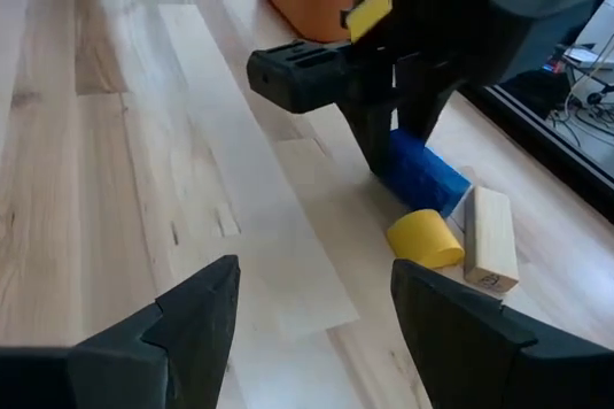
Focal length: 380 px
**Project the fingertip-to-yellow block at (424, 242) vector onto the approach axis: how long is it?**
0.100 m.

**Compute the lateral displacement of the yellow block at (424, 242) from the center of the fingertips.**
0.071 m right.

